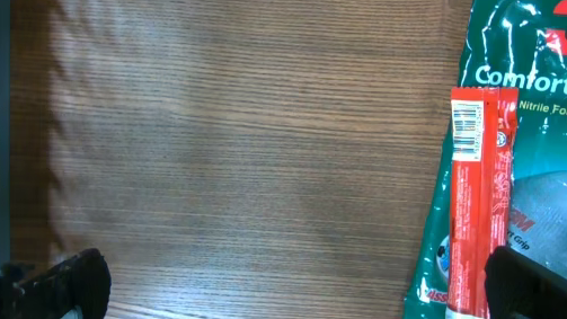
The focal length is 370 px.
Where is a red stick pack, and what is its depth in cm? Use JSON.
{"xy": [483, 105], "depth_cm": 19.1}
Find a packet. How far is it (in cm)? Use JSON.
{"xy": [563, 44], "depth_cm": 18.1}
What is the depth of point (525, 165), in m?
0.19
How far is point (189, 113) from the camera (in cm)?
22.5
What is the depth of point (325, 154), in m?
0.22
